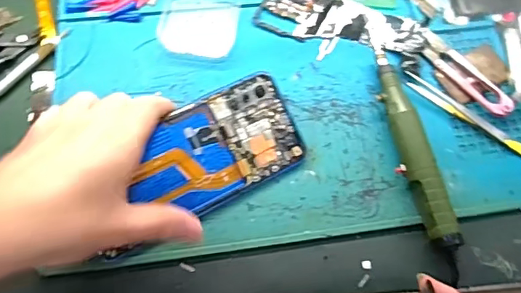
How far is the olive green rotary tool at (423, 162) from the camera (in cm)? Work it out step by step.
Edge pixels: (376, 53), (451, 248)
Actual size across the view ≈ 15.6 cm
Apparent size = √((451 − 376)² + (248 − 53)²) = 209 px
Focal length ≈ 510 px
Distance = focal length × actual size / apparent size = 510 × 15.6 / 209 = 38.1 cm
